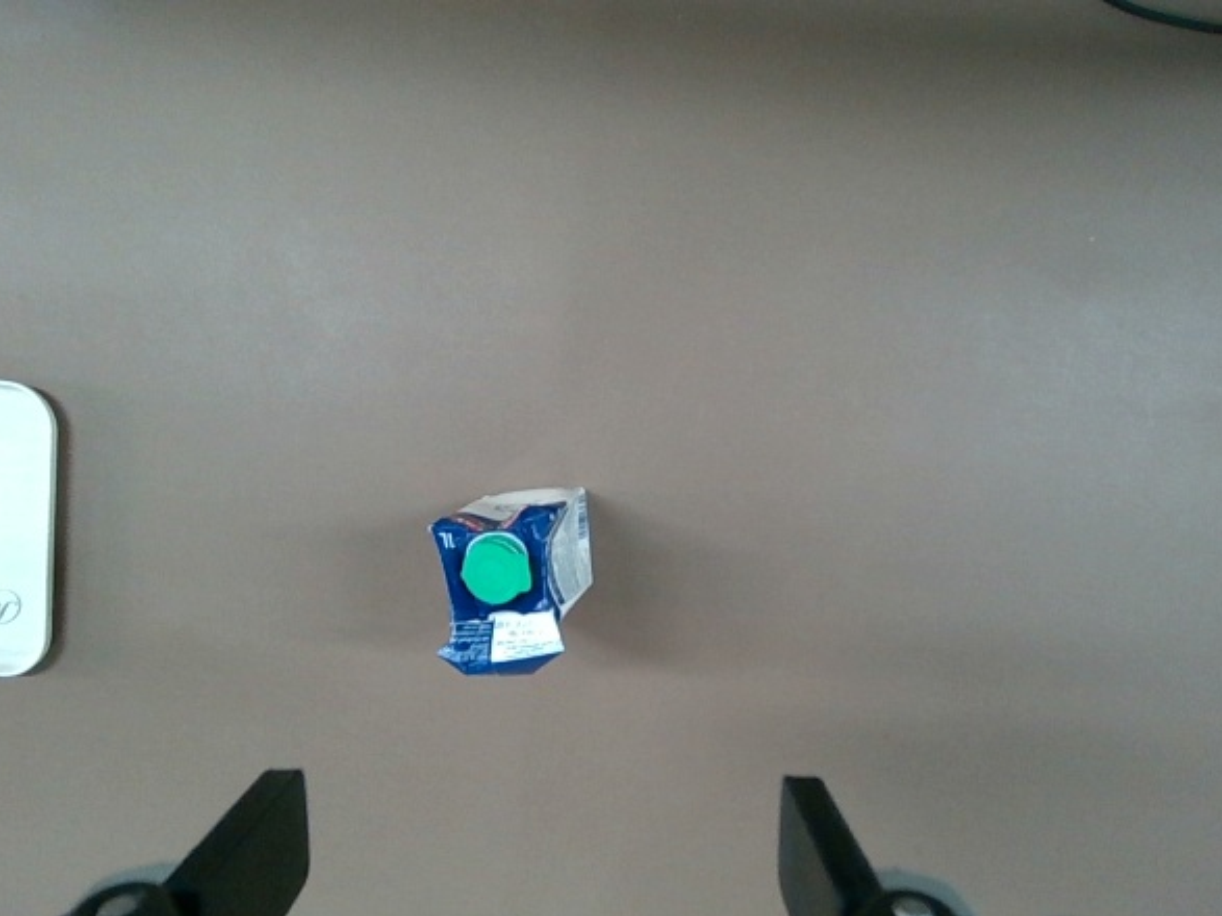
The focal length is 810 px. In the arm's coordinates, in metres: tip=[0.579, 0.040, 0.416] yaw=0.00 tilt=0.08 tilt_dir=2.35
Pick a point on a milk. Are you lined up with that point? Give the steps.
Milk: pixel (506, 583)
Going straight down, the gripper lands at: (617, 552)
Gap right in the image ≈ -0.046 m
Gap up in the image ≈ 0.008 m (as if seen from straight overhead; perspective puts the point's pixel below the landing spot)
Image right, in the arm's axes = (cos(yaw), sin(yaw)) = (cos(0.00), sin(0.00)) = (1.000, 0.000)
Image up, in the arm's axes = (-sin(yaw), cos(yaw)) = (0.000, 1.000)
Move = gap right * image right + gap up * image up = -0.046 * (1.000, 0.000) + 0.008 * (0.000, 1.000) = (-0.046, 0.008) m
Target = tip + move = (0.579, 0.040) + (-0.046, 0.008) = (0.533, 0.048) m
Distance to move = sqrt((-0.046)^2 + 0.008^2) = 0.047 m
Lined up (within 0.02 m)? 0.047 >= 0.02, so no
